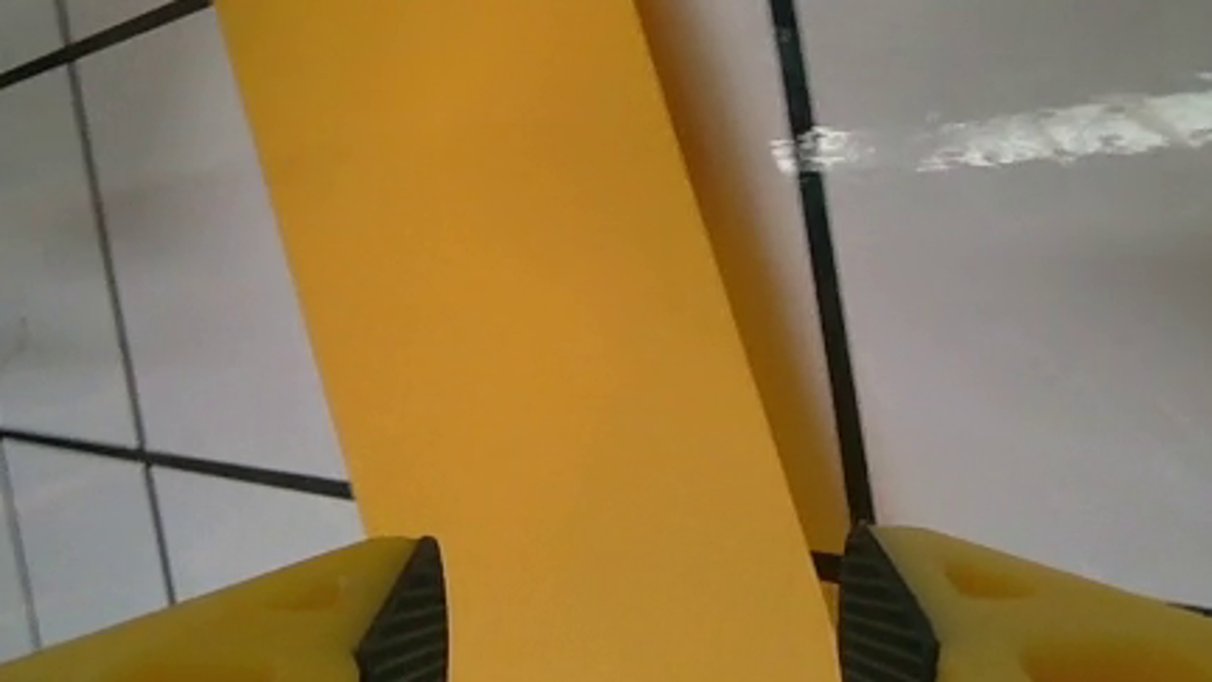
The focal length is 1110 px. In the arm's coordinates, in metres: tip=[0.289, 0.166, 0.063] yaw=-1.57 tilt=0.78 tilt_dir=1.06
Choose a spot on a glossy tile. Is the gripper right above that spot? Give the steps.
Glossy tile: pixel (12, 141)
Going straight down, the gripper lands at: (926, 425)
Error right in the picture ~ -0.260 m
Error up in the picture ~ 0.025 m
Picture right, in the arm's axes = (cos(yaw), sin(yaw)) = (cos(-1.57), sin(-1.57)) = (0.001, -1.000)
Picture up, in the arm's axes = (-sin(yaw), cos(yaw)) = (1.000, 0.001)
Move = error right * picture right + error up * picture up = -0.260 * (0.001, -1.000) + 0.025 * (1.000, 0.001) = (0.025, 0.260) m
Goal = tip + move = (0.289, 0.166) + (0.025, 0.260) = (0.314, 0.426) m
Length of the move = sqrt(0.025**2 + 0.260**2) = 0.261 m
Lined up (within 0.02 m)? 0.261 >= 0.02, so no
